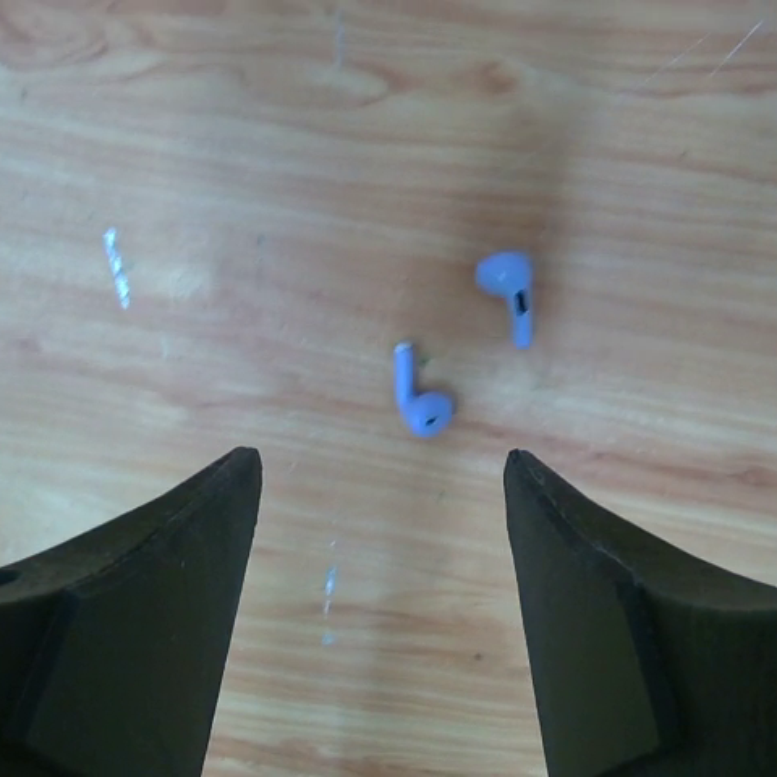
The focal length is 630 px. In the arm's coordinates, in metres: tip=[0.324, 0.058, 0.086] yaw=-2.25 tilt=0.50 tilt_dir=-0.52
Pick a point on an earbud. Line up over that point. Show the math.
Earbud: pixel (424, 411)
Going straight down, the gripper lands at: (405, 368)
Error right in the picture: about 0.006 m
Error up in the picture: about -0.014 m
Picture right, in the arm's axes = (cos(yaw), sin(yaw)) = (cos(-2.25), sin(-2.25)) = (-0.628, -0.778)
Picture up, in the arm's axes = (-sin(yaw), cos(yaw)) = (0.778, -0.628)
Move = error right * picture right + error up * picture up = 0.006 * (-0.628, -0.778) + (-0.014) * (0.778, -0.628) = (-0.015, 0.004) m
Target = tip + move = (0.324, 0.058) + (-0.015, 0.004) = (0.309, 0.062) m
Length of the move = sqrt((-0.015)^2 + 0.004^2) = 0.016 m
Lined up before moving (within 0.02 m)? 0.016 < 0.02, so yes
